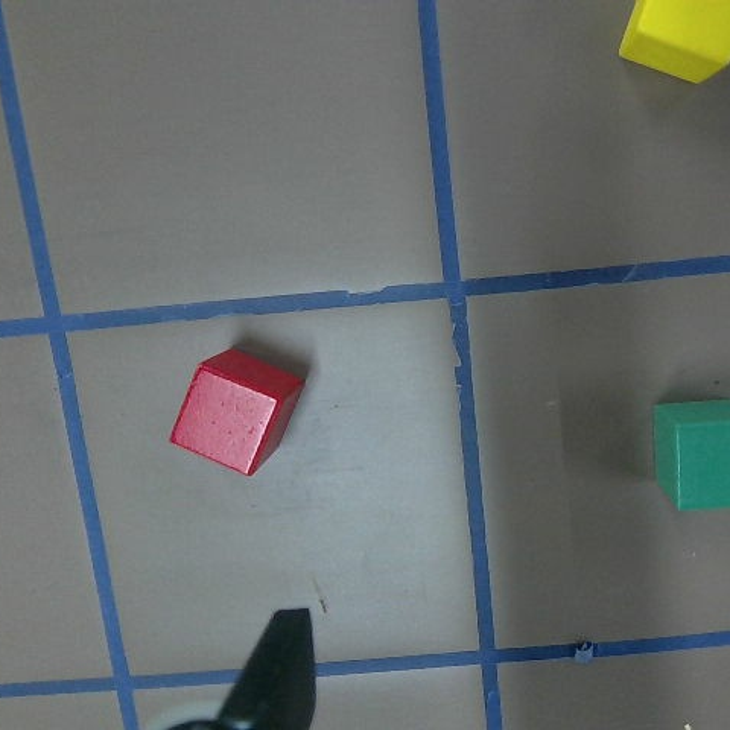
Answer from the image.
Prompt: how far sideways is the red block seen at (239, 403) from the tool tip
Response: Close to 13.6 cm left.

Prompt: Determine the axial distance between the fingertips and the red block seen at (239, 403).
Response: 21.7 cm or so.

